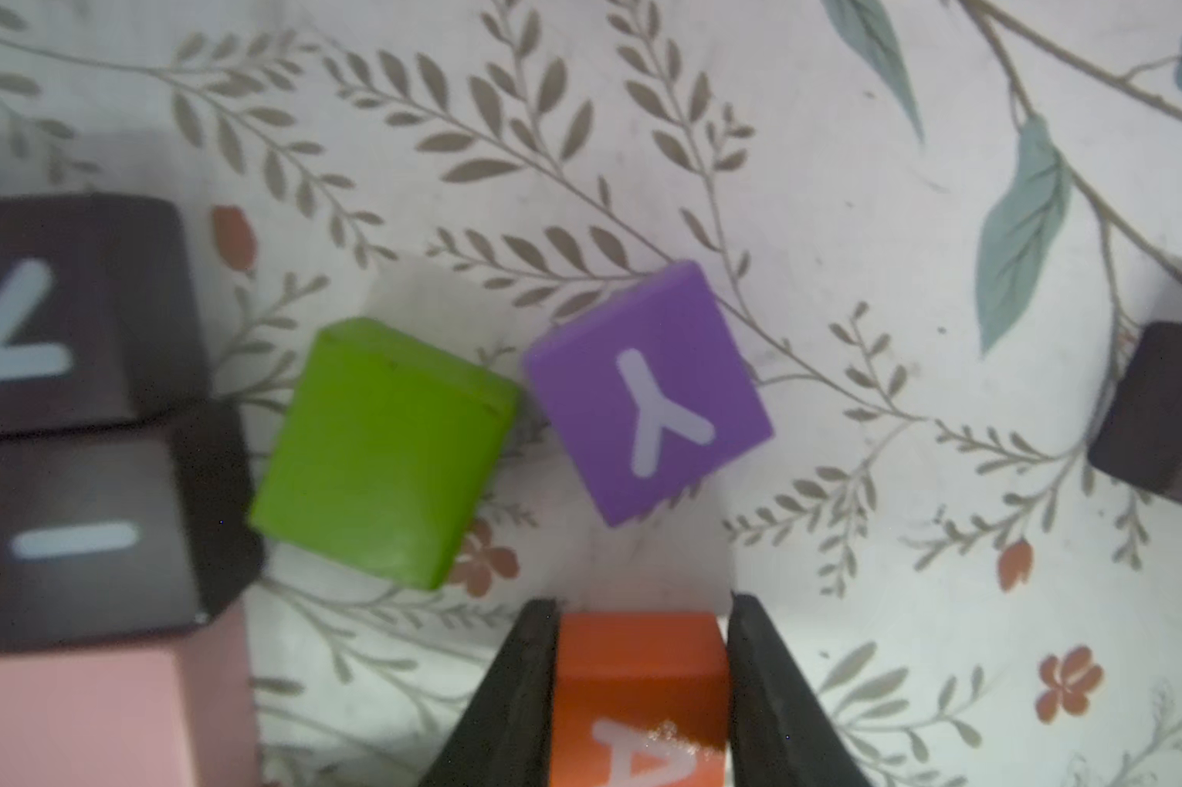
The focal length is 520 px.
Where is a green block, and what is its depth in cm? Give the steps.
Location: (398, 414)
Edge pixels: (287, 414), (481, 491)
Apparent size = √((481 - 287)² + (491 - 414)²) = 209 px
Real size ≈ 2.9 cm
Depth = focal length × real size / apparent size = 520 × 2.9 / 209 = 7.2 cm
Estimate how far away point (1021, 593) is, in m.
0.110
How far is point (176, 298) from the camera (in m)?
0.081
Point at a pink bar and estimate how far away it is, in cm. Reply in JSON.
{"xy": [126, 719], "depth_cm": 7.8}
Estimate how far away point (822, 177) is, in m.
0.094
